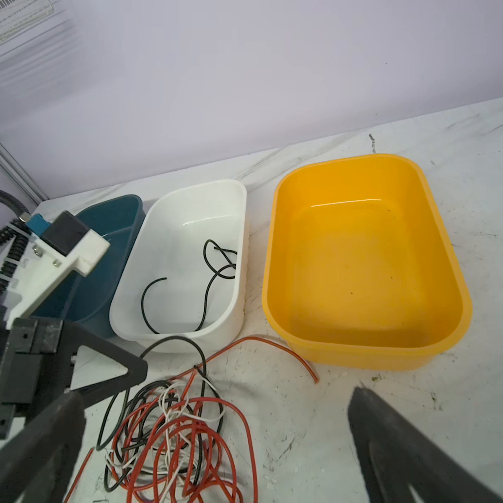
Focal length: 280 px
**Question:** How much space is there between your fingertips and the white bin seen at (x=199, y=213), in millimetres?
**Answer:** 395 mm

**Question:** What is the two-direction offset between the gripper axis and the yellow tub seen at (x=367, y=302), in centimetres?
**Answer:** right by 16.9 cm / down by 10.3 cm

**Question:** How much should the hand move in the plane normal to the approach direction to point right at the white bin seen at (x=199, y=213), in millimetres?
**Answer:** left by 18 mm / down by 86 mm

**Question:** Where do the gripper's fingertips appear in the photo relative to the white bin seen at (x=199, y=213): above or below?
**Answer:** below

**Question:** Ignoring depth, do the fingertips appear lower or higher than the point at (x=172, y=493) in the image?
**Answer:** higher

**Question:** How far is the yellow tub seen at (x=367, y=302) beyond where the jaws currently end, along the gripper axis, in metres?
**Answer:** 0.181 m

